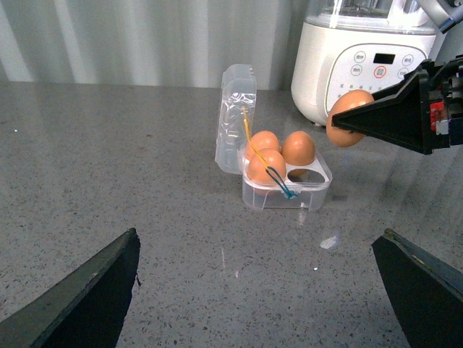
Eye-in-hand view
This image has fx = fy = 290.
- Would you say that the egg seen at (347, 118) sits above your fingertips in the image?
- Yes.
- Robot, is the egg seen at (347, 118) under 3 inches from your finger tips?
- No.
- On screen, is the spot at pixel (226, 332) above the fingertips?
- No.
